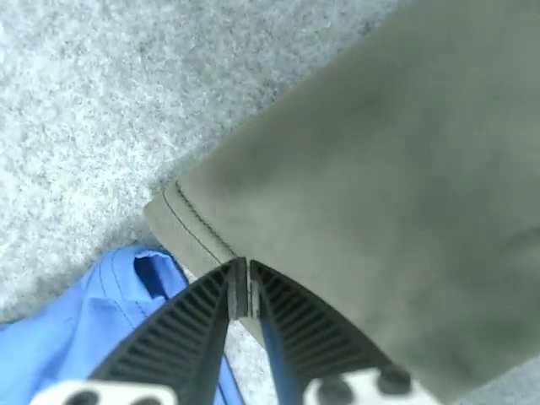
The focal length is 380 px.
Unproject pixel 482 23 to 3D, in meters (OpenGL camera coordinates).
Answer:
(0.072, 0.061, -0.129)

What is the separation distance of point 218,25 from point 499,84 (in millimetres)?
103

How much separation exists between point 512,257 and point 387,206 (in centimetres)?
5.1

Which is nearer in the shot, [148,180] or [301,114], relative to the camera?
[301,114]

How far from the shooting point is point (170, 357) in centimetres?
8.6

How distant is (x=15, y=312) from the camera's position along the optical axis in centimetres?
18.4

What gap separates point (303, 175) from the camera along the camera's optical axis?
0.474ft

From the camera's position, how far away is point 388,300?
0.508ft

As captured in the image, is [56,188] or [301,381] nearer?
[301,381]

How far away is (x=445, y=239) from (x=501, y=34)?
74 mm

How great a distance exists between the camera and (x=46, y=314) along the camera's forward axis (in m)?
0.167

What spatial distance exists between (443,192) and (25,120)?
16.7 centimetres

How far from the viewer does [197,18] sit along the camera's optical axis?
0.465ft

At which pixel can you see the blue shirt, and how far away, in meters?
[77,347], 0.169 meters

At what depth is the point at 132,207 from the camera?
0.543ft

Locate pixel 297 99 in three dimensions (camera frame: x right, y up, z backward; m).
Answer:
(0.011, 0.039, -0.142)

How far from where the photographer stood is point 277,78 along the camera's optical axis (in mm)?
147

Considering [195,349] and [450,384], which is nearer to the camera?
[195,349]
